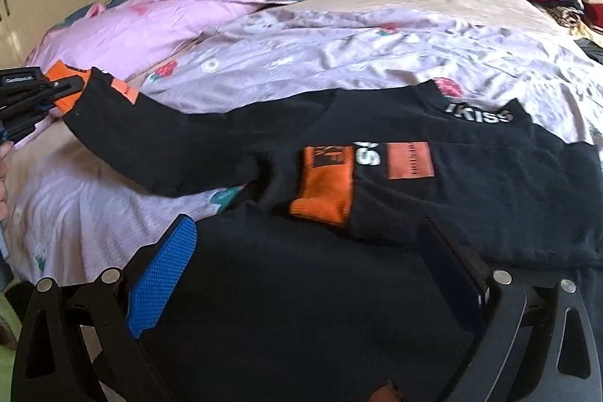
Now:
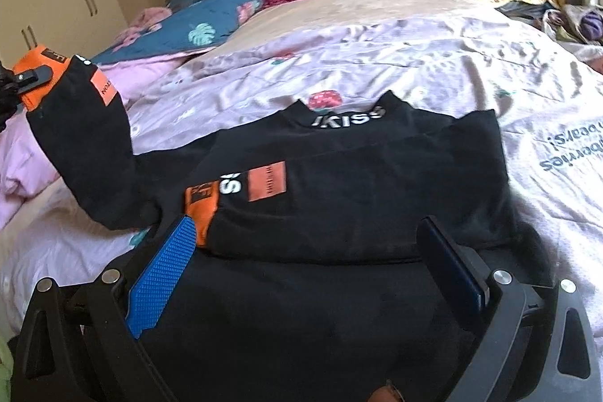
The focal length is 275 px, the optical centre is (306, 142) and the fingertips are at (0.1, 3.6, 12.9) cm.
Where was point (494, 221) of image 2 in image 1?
[598, 244]
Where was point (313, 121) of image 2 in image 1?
[446, 106]
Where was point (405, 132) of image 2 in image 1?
[529, 144]
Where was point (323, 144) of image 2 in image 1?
[461, 134]
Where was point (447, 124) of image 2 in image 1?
[561, 146]
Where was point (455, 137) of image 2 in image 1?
[571, 161]
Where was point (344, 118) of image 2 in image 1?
[477, 113]
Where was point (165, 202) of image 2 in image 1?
[275, 158]
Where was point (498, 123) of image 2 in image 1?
[599, 159]
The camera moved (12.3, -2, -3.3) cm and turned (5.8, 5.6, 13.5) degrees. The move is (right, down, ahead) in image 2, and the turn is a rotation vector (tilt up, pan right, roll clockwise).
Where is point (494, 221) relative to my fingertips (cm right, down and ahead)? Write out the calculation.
Match in image 1: (598, 244)
Lens distortion: too large to triangulate
Depth ≈ 17.7 cm
Right of the camera ≈ 15.2 cm
Down from the camera ≈ 6.4 cm
From the fingertips = (right, down, depth) − fingertips = (15.2, 6.4, 17.7) − (0.1, 3.6, 12.9) = (15.1, 2.8, 4.8) cm
Would the fingertips close on that exact spot? no
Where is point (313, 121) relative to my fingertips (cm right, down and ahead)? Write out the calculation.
Match in image 1: (446, 106)
Lens distortion: too large to triangulate
Depth ≈ 36.1 cm
Right of the camera = (x − centre x) × depth ÷ focal length = (313 − 306) × 36.1 ÷ 275 = 0.9 cm
Down from the camera = (y − centre y) × depth ÷ focal length = (121 − 142) × 36.1 ÷ 275 = -2.8 cm
From the fingertips = (right, down, depth) − fingertips = (0.9, -2.8, 36.1) − (0.1, 3.6, 12.9) = (0.8, -6.4, 23.2) cm
Would the fingertips close on that exact spot? no
